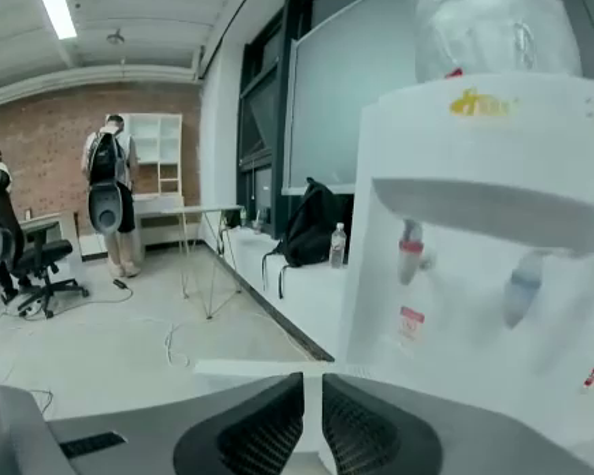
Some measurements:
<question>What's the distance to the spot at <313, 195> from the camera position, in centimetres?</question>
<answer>114.3</answer>
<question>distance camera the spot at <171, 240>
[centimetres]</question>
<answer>301.5</answer>
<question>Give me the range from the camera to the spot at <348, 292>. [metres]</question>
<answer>0.307</answer>
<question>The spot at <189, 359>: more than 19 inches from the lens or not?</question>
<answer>yes</answer>
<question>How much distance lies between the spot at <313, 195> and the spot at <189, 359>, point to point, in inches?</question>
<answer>42.6</answer>
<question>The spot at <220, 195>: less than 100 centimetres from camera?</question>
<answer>no</answer>
